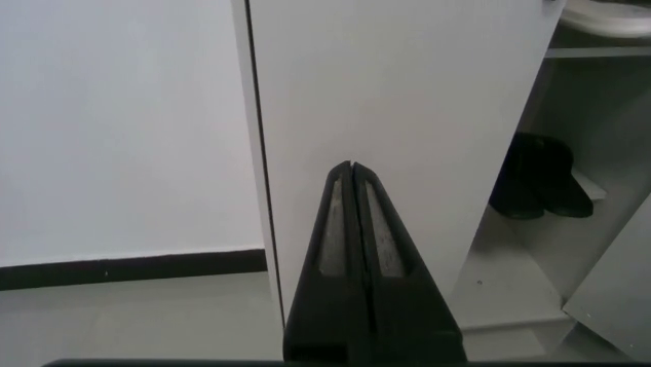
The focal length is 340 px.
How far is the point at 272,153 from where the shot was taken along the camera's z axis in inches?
11.52

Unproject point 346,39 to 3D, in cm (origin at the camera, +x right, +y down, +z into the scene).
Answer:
(1.5, -10.5, 24.8)

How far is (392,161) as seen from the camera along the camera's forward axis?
321 mm

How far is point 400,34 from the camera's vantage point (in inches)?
9.94

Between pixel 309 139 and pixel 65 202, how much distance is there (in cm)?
61.5

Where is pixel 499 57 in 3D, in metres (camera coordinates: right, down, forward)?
(0.142, -0.103, 0.276)

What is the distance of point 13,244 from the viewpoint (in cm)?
69.9

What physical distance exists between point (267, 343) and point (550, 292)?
55.3 centimetres

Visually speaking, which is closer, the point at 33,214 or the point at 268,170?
the point at 268,170

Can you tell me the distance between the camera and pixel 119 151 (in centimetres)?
60.2

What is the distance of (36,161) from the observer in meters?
0.598

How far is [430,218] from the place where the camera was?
37.5 centimetres

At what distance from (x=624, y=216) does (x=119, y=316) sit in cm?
93.6

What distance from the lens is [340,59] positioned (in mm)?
256

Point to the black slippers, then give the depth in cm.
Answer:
(540, 179), 49.9 cm

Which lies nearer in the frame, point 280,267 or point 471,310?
point 280,267

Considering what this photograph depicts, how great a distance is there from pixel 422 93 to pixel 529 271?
0.542 m
